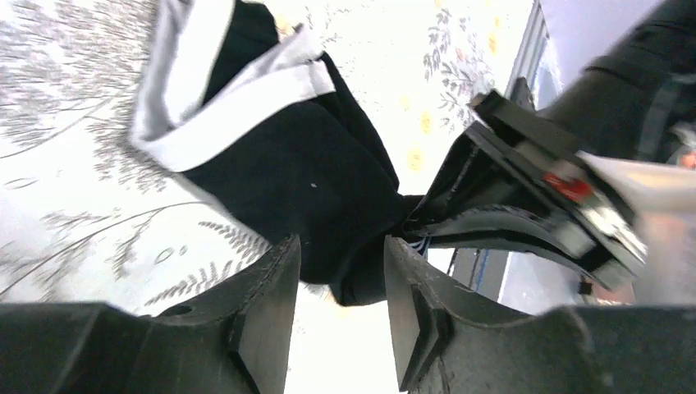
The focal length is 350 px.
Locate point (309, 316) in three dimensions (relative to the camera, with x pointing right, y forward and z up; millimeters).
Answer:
(-26, 229, -75)

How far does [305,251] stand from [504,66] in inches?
16.94

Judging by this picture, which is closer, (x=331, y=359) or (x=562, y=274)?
(x=331, y=359)

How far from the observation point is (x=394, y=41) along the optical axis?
1.010 ft

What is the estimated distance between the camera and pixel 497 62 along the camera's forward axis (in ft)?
1.57

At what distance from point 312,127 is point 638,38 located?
0.16m

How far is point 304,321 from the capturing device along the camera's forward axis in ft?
0.74

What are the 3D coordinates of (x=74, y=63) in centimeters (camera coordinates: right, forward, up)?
(-11.5, 14.5, 5.7)

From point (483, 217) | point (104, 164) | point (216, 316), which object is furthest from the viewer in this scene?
point (483, 217)

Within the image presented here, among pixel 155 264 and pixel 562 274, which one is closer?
pixel 155 264

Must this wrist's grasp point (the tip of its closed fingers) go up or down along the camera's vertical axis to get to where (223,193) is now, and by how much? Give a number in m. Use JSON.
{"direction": "up", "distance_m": 0.023}

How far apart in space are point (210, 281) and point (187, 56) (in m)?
0.11

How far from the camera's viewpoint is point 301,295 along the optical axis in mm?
225

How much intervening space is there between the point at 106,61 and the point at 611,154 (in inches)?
8.74

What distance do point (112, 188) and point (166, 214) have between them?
0.03 meters

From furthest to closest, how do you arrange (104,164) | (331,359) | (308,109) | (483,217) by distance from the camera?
1. (331,359)
2. (308,109)
3. (483,217)
4. (104,164)

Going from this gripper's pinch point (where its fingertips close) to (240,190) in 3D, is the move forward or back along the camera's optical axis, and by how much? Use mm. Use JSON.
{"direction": "forward", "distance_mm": 40}

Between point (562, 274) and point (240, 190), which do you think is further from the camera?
point (562, 274)

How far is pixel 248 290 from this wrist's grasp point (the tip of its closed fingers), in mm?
68

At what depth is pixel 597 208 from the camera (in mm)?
131

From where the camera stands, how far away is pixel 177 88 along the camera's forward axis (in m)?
0.17

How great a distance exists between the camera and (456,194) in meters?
0.21

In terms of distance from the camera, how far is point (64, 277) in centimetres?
14.0

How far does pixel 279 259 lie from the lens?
0.359ft

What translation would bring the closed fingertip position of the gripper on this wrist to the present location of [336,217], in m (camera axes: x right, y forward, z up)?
(-0.006, 0.076, 0.008)

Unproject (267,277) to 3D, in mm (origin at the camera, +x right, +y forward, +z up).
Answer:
(-22, 95, -20)

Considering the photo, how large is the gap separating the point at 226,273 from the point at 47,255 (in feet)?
0.25
